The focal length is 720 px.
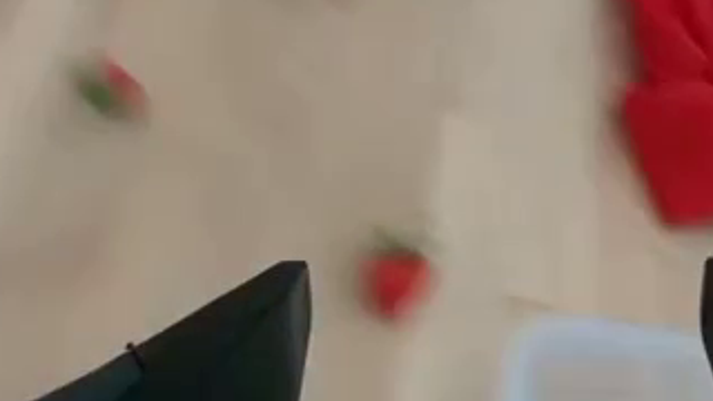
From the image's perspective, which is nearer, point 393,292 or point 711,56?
point 393,292

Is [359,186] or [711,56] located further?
[711,56]

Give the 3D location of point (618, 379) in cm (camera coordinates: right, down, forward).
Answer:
(13.2, 9.0, 35.6)

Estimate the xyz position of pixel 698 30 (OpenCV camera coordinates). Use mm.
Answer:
(220, -109, 439)

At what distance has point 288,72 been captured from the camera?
15.65 inches

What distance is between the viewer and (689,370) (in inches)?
14.37

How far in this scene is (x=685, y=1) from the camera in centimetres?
45.0

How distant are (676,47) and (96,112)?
1.073 feet

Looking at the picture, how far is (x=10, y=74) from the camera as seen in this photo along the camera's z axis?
36.6 cm

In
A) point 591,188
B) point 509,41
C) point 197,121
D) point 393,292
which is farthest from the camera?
point 509,41

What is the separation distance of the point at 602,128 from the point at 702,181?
0.217 feet

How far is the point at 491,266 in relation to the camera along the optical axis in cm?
37.0

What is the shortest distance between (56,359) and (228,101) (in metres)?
0.147

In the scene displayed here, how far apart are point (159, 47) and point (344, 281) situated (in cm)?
15.8

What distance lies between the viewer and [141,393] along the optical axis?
6.8 centimetres

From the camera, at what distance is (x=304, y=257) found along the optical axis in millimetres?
354

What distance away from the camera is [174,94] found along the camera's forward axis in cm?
37.8

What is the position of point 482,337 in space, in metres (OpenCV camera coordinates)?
(0.062, 0.067, 0.352)

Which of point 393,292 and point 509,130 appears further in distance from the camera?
point 509,130

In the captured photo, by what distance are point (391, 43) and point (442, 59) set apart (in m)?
0.032

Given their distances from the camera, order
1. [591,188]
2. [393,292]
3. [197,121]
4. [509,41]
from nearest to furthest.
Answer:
1. [393,292]
2. [197,121]
3. [591,188]
4. [509,41]

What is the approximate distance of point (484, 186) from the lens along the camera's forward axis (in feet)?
1.278

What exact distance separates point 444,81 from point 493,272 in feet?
0.386
